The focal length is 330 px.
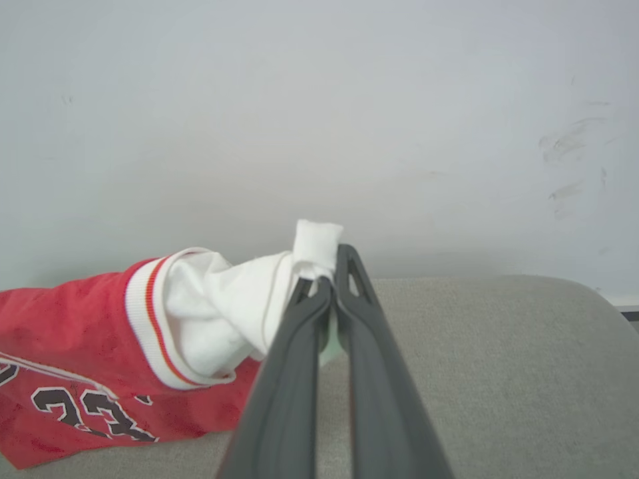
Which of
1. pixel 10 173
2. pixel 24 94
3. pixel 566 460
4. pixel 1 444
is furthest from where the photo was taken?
pixel 10 173

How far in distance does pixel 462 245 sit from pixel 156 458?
1.862ft

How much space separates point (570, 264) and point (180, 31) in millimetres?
786

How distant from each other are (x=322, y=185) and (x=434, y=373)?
1.137 feet

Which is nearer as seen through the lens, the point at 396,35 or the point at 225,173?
the point at 396,35

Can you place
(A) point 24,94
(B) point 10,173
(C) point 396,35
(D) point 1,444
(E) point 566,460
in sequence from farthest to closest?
(B) point 10,173, (A) point 24,94, (C) point 396,35, (D) point 1,444, (E) point 566,460

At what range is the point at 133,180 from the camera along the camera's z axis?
22.95 inches

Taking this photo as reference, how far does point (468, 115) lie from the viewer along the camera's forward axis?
45.3 centimetres

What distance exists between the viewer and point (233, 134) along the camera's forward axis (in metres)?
0.51

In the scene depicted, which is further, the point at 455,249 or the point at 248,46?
the point at 455,249

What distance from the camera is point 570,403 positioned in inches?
11.11

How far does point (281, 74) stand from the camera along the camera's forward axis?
1.448ft

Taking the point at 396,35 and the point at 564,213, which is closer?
the point at 396,35

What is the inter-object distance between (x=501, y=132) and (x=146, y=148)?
560 millimetres

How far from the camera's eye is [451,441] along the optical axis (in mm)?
272

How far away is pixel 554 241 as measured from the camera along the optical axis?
59.0 centimetres

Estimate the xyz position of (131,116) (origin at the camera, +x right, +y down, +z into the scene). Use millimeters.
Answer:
(-292, -192, 502)

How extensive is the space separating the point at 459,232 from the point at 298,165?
321 mm

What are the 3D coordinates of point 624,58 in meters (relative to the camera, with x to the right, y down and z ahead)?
(0.394, -0.233, 0.383)

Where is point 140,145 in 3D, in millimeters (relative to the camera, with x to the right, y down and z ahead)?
(-296, -156, 535)

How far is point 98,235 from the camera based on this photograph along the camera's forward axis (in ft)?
2.27

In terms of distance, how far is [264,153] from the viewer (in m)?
0.52

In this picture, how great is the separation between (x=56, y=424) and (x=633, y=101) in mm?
777
